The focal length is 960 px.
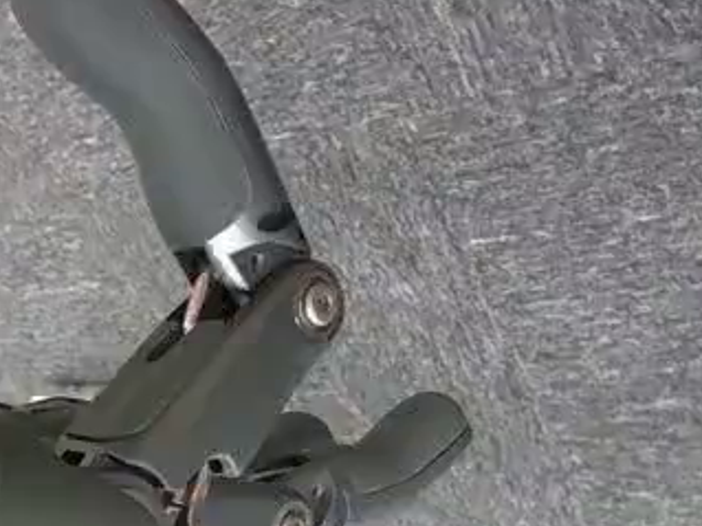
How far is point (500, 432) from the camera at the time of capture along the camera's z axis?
1.010 metres

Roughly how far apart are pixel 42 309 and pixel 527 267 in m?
0.729

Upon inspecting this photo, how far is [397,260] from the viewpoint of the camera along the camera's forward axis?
0.925 metres

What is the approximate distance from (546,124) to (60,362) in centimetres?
88.9

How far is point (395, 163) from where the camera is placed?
33.38 inches

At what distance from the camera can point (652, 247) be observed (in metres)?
0.793

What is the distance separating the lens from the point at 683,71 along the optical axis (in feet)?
2.258

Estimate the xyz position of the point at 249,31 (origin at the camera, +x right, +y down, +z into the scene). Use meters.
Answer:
(-0.088, -0.198, 0.817)

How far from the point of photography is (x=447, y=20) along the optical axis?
2.416 feet

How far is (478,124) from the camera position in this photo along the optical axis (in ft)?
2.578

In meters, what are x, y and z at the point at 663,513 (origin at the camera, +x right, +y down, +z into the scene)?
(0.310, 0.251, 0.971)

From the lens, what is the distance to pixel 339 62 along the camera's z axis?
80.2 centimetres

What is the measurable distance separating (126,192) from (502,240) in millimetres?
436

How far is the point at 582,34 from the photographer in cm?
70.0

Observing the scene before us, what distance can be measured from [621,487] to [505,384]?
15.8 cm

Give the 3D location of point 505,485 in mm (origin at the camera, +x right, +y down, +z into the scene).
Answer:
(167, 245, 1061)

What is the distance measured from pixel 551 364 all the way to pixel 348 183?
258 mm
